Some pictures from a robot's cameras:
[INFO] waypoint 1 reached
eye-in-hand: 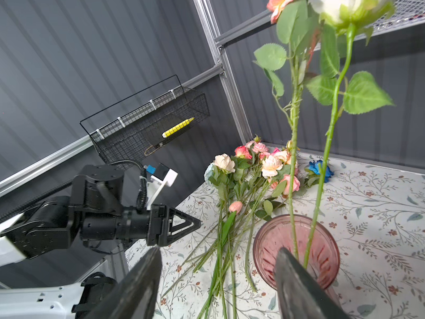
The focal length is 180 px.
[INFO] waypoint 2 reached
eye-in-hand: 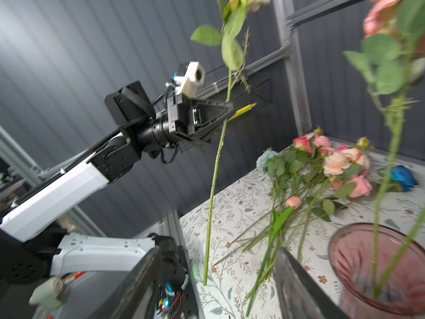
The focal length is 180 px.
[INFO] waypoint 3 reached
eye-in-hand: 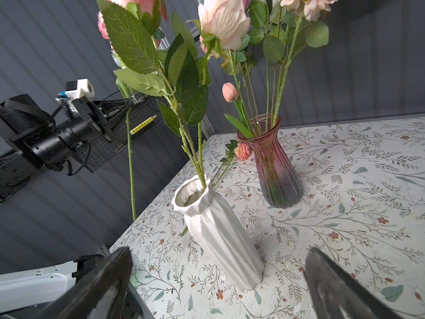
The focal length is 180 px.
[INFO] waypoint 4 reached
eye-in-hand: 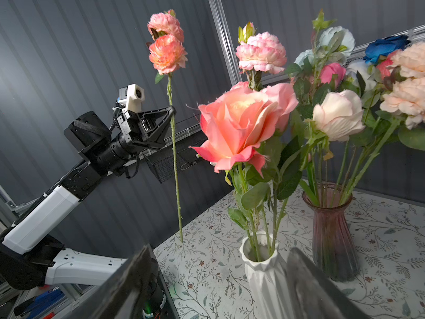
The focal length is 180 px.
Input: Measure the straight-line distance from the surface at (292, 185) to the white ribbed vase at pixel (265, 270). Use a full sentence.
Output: The distance of the surface at (292, 185) from the white ribbed vase at pixel (265, 270) is about 0.14 meters.
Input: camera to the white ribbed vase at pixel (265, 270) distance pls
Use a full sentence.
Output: The camera sees the white ribbed vase at pixel (265, 270) at a depth of 0.30 meters.
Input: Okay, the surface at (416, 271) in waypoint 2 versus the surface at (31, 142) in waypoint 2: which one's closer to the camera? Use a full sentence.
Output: In the depth comparison of the surface at (416, 271) in waypoint 2 and the surface at (31, 142) in waypoint 2, the closer one is the surface at (416, 271) in waypoint 2.
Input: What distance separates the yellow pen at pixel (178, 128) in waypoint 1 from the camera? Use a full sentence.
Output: The yellow pen at pixel (178, 128) in waypoint 1 sits 0.59 meters from the camera.
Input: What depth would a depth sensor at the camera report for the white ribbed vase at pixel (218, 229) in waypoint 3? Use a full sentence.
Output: The camera is separated from the white ribbed vase at pixel (218, 229) in waypoint 3 by 0.28 meters.
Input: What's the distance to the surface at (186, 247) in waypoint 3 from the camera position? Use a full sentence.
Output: The distance between the lens and the surface at (186, 247) in waypoint 3 is 0.53 meters.
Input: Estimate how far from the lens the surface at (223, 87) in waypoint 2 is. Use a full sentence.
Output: Looking through the camera, the surface at (223, 87) in waypoint 2 is about 0.68 meters away.
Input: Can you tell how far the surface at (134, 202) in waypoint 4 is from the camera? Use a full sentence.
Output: The surface at (134, 202) in waypoint 4 sits 0.80 meters from the camera.
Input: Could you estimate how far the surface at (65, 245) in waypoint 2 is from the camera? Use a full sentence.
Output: The surface at (65, 245) in waypoint 2 is at a depth of 0.38 meters.
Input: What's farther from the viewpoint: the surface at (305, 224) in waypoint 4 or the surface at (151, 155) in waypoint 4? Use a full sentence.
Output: As for the surface at (305, 224) in waypoint 4 and the surface at (151, 155) in waypoint 4, the farther away is the surface at (151, 155) in waypoint 4.
